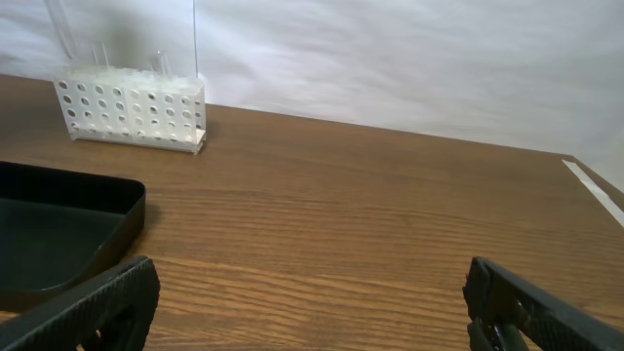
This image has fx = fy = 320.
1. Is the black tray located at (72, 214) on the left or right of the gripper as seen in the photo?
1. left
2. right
1
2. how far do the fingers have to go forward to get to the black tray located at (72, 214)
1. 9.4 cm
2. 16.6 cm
2
